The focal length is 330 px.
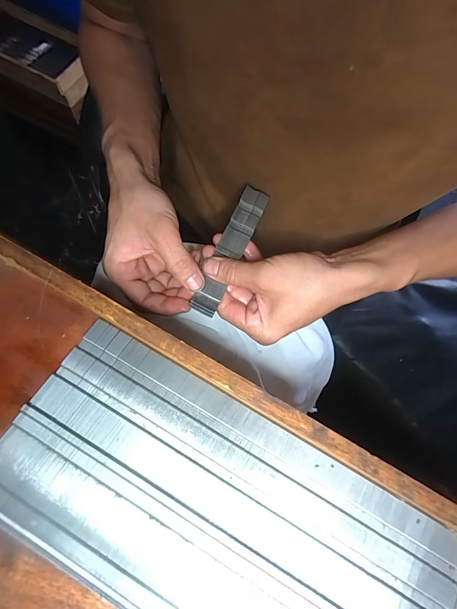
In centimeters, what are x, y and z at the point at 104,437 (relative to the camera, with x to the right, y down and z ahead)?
(-8.3, 8.9, 22.2)

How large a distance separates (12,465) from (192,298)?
182 mm

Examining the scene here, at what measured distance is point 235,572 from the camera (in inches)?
8.02

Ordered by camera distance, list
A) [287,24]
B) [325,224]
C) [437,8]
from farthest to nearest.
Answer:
1. [325,224]
2. [287,24]
3. [437,8]

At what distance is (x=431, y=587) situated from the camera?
0.208 meters

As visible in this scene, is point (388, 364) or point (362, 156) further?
point (388, 364)

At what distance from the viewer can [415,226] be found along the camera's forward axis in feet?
1.041

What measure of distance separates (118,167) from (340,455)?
29.1cm

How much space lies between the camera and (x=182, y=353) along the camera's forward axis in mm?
222

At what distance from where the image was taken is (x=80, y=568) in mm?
201

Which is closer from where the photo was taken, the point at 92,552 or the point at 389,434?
the point at 92,552

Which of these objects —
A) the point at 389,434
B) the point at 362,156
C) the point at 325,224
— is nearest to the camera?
the point at 362,156

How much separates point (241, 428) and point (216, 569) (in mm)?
84

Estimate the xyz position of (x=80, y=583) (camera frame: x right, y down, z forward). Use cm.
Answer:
(-8.9, 16.9, 19.9)

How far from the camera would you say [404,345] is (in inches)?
26.68

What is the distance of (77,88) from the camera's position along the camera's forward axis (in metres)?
1.039

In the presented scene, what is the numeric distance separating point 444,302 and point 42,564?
31.82 inches

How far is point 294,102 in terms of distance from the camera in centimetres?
24.6

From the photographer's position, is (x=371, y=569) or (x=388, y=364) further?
(x=388, y=364)

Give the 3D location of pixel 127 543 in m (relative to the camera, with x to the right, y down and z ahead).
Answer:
(-0.063, 0.149, 0.205)

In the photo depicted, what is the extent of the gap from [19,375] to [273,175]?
273 millimetres

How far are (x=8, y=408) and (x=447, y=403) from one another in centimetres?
73.9

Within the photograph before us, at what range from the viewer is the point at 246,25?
213 millimetres
